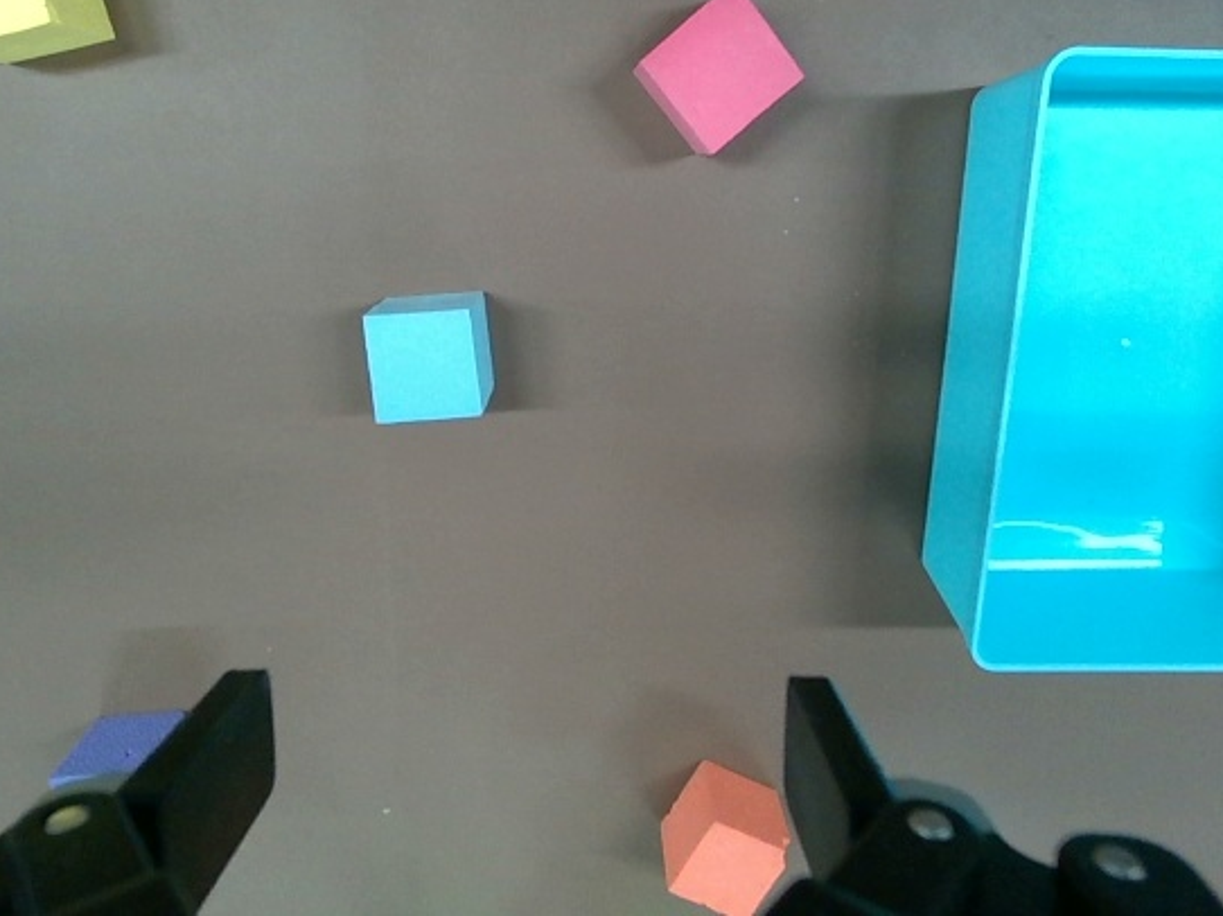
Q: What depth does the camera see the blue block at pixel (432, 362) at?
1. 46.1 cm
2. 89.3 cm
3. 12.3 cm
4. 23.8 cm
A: 1.
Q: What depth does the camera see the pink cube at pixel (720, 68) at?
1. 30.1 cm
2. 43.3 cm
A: 2.
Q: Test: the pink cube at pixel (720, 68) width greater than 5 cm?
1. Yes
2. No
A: 1.
